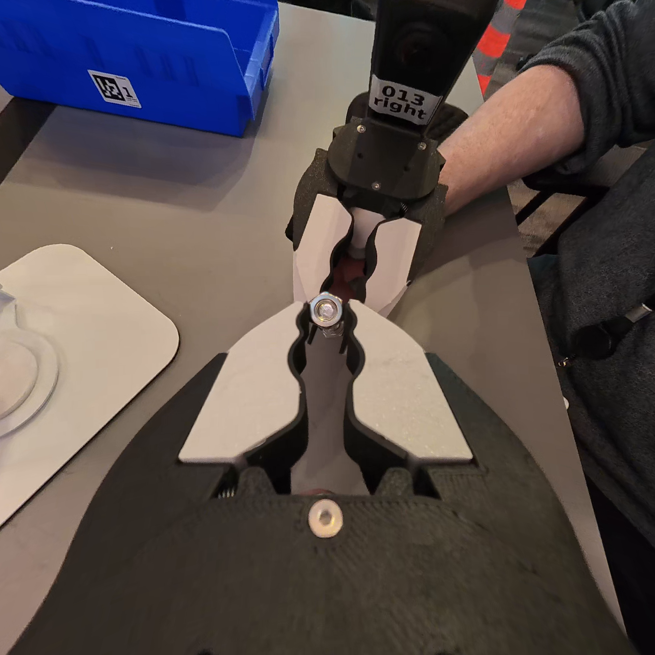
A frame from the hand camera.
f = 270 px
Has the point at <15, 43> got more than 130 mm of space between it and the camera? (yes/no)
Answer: Yes
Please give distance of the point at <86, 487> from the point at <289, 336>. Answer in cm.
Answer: 21.2 cm
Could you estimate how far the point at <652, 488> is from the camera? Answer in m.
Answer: 0.237 m
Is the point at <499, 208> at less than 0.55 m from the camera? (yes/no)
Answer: Yes
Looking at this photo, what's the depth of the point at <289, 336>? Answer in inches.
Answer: 4.0 in
